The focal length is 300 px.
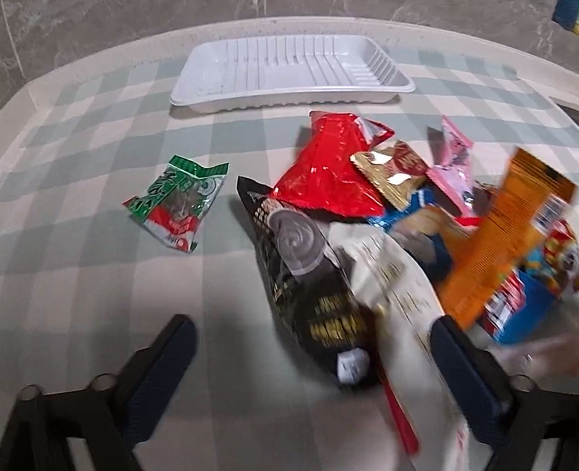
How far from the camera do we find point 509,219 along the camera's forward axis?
0.425 feet

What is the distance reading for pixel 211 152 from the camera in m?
0.286

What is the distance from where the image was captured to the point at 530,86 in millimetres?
470

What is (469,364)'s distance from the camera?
2.71 inches

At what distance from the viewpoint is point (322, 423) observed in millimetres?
147

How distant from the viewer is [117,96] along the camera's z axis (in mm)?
375

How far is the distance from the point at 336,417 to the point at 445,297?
9.2 centimetres

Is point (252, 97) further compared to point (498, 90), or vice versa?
point (498, 90)

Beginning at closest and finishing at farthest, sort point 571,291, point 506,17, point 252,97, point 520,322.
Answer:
point 520,322
point 571,291
point 252,97
point 506,17

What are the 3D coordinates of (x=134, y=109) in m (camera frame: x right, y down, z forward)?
(-0.213, -0.169, 0.349)

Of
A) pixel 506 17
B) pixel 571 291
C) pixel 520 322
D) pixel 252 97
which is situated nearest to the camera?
pixel 520 322

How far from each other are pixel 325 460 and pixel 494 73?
28.22 inches

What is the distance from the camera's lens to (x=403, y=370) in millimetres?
139

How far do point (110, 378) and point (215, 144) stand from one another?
264 millimetres

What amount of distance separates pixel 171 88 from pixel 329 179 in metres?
0.314

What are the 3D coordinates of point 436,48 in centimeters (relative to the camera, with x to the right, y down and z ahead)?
(28.4, -37.6, 46.9)

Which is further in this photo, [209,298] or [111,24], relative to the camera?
[111,24]

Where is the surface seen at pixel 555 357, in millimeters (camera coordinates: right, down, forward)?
(194, 91, 146)

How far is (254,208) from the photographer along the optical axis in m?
0.200

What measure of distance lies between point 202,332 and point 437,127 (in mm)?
334

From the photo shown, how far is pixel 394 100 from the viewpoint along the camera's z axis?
355 mm

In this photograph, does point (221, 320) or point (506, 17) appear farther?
point (506, 17)

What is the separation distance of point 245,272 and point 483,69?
63.7 cm
